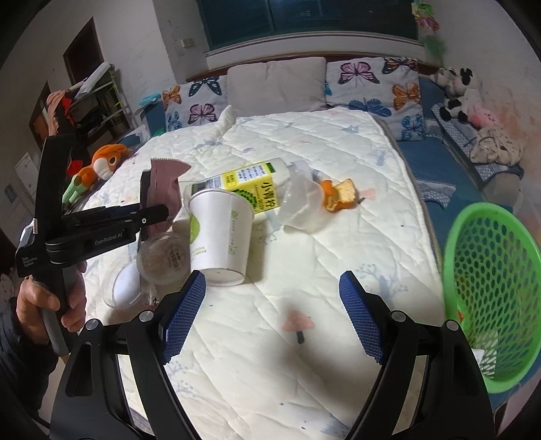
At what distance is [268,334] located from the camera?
6.53 inches

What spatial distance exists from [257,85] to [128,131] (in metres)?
1.490

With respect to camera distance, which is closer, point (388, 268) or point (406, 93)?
point (388, 268)

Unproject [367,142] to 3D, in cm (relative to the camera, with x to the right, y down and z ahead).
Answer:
(18.5, -14.6, 35.5)

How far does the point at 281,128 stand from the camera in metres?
0.454

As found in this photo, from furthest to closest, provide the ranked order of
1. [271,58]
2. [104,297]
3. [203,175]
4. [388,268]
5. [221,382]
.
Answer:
[271,58] → [203,175] → [104,297] → [388,268] → [221,382]

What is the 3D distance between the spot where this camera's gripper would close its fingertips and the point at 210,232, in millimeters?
83

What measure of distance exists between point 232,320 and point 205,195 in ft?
0.418

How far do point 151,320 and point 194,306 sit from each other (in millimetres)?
31

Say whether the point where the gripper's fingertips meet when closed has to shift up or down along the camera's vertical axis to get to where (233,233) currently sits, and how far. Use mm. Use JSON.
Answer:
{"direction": "up", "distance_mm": 22}

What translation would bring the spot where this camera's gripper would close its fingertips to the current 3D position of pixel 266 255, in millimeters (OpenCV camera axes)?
(-7, 5, 98)

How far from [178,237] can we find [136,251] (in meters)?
0.111

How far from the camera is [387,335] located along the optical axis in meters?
0.063

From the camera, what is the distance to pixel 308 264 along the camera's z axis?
0.209m

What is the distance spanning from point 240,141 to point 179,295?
407mm

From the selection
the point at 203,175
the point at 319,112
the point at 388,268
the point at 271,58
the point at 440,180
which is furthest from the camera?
the point at 271,58

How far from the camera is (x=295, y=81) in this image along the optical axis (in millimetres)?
935

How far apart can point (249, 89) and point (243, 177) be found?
3.410 ft

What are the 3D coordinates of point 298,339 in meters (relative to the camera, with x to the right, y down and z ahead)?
(0.023, 0.105, 0.158)

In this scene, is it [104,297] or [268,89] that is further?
[268,89]

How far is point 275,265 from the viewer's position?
21.7cm

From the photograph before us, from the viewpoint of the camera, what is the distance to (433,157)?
0.778 meters

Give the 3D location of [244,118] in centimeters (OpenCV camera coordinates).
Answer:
(-8.0, -28.3, 54.6)

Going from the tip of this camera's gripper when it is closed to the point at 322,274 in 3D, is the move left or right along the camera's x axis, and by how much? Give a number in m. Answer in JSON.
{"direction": "right", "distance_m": 0.049}

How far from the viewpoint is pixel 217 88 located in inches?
42.16

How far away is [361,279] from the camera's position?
0.184 meters

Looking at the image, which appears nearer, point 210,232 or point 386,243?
point 210,232
